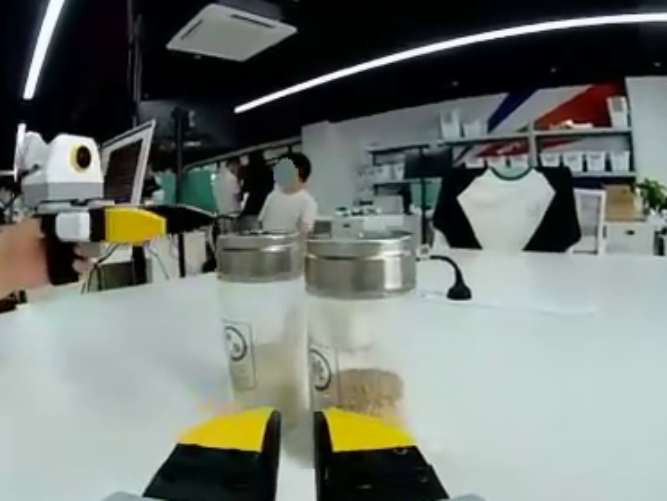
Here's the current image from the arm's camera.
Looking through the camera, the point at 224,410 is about 245 millimeters away.
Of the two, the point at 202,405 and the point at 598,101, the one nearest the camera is the point at 202,405.
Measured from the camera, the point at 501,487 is 151 millimeters away.
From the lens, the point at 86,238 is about 249 millimeters away.
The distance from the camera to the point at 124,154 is 855 millimeters.
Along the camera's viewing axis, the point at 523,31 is 2884 millimeters out.
